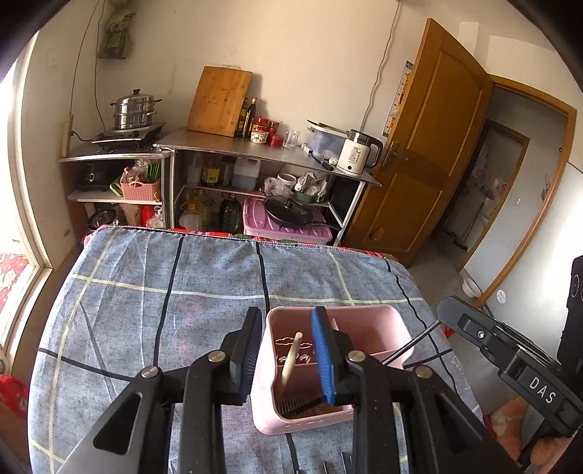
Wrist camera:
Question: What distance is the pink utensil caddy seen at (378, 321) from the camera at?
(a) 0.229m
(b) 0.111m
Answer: a

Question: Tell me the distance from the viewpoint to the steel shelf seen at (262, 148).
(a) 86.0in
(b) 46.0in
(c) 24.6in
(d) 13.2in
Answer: b

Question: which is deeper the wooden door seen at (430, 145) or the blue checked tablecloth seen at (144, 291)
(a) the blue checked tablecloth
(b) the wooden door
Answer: b

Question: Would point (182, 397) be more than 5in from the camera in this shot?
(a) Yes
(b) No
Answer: b

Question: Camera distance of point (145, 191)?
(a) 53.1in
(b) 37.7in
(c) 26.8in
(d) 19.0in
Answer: b

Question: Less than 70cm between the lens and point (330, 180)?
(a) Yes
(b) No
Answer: b

